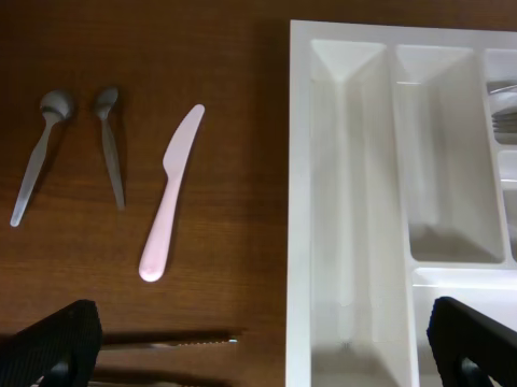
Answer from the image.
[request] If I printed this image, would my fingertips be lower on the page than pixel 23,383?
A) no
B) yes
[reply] A)
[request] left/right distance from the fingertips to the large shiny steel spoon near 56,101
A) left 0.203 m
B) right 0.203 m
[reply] A)
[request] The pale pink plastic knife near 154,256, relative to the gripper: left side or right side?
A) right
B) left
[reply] B)
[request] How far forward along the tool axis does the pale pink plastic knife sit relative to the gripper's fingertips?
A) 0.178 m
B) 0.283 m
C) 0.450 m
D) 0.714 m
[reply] A)
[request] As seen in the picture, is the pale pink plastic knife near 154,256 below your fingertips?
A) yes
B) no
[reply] B)
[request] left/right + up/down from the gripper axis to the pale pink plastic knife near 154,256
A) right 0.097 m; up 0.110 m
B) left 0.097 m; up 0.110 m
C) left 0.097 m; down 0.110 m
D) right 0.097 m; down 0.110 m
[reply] C)
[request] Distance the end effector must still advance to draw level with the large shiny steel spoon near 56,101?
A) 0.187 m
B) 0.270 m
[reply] B)
